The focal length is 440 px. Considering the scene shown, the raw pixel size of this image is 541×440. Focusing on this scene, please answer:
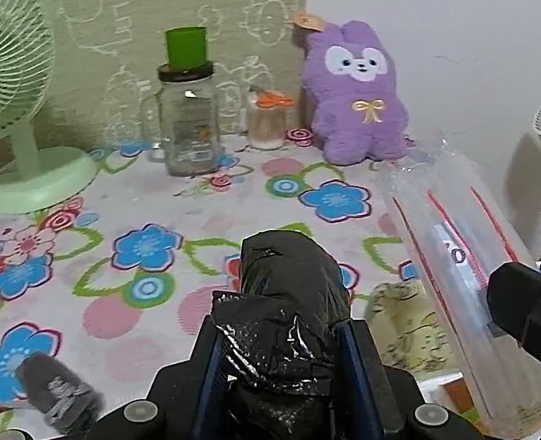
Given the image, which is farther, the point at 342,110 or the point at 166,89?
the point at 342,110

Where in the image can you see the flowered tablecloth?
(134, 289)

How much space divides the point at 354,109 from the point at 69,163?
396 millimetres

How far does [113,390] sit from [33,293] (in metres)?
0.153

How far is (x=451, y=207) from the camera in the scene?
0.133 m

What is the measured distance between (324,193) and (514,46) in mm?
505

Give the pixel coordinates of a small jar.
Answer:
(266, 120)

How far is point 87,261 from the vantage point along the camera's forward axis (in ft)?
1.381

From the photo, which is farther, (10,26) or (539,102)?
(539,102)

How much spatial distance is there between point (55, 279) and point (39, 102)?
0.670 ft

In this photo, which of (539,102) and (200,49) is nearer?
(200,49)

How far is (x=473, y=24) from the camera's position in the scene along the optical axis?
0.651m

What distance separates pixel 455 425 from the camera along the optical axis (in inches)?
2.69

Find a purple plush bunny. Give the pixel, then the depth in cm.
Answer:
[356,95], 56.3 cm

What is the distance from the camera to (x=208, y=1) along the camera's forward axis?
1.913 ft

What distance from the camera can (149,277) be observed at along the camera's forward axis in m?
0.397

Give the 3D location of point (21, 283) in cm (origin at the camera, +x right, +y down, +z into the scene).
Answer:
(-24.9, 6.4, 38.9)

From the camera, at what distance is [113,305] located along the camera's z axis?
1.202 feet

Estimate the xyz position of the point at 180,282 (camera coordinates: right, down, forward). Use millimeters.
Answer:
(-81, 57, 391)

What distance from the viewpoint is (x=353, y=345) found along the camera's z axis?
9.9cm
